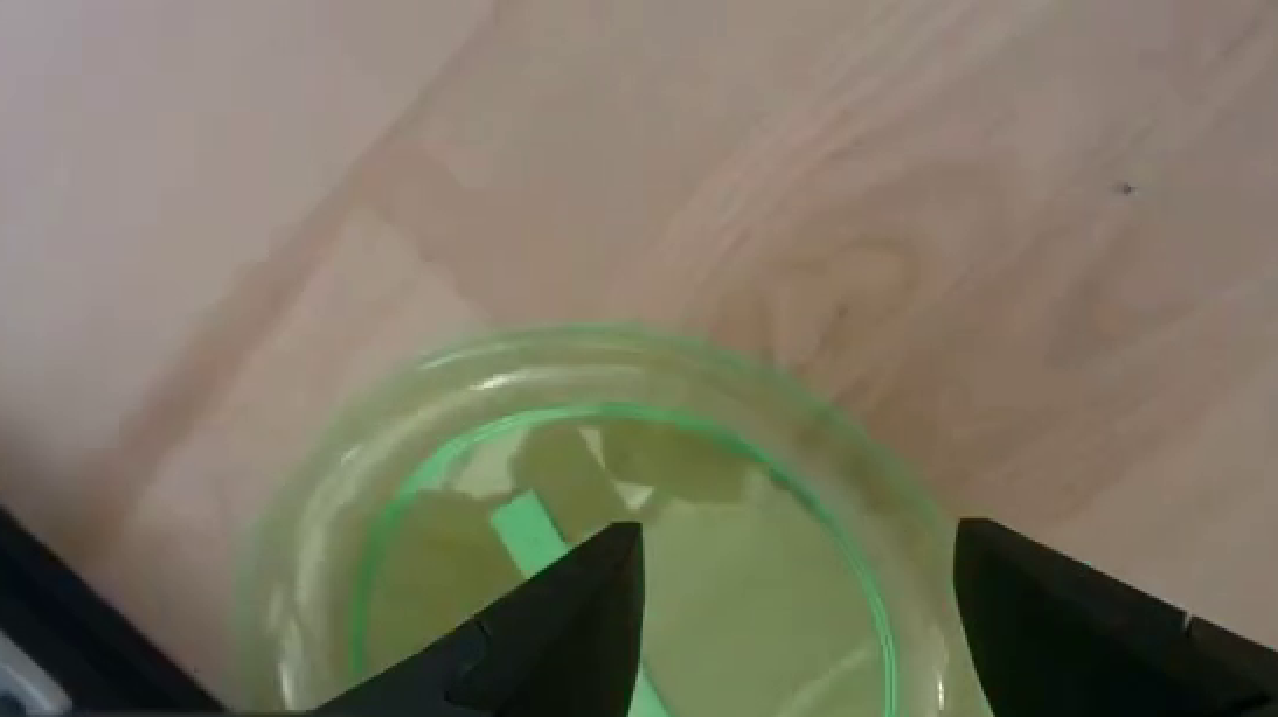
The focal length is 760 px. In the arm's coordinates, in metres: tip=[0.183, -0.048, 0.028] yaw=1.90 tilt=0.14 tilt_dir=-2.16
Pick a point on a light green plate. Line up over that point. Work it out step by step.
Light green plate: at (730, 620)
Going straight down, the gripper lands at: (794, 472)
Error right in the picture: about -0.013 m
Error up in the picture: about -0.032 m
Picture right, in the arm's axes = (cos(yaw), sin(yaw)) = (cos(1.90), sin(1.90)) = (-0.323, 0.946)
Picture up, in the arm's axes = (-sin(yaw), cos(yaw)) = (-0.946, -0.323)
Move = error right * picture right + error up * picture up = -0.013 * (-0.323, 0.946) + (-0.032) * (-0.946, -0.323) = (0.034, -0.002) m
Target = tip + move = (0.183, -0.048) + (0.034, -0.002) = (0.217, -0.050) m
Length of the move = sqrt(0.034^2 + (-0.002)^2) = 0.034 m
Already lined up (within 0.02 m)? 0.034 >= 0.02, so no
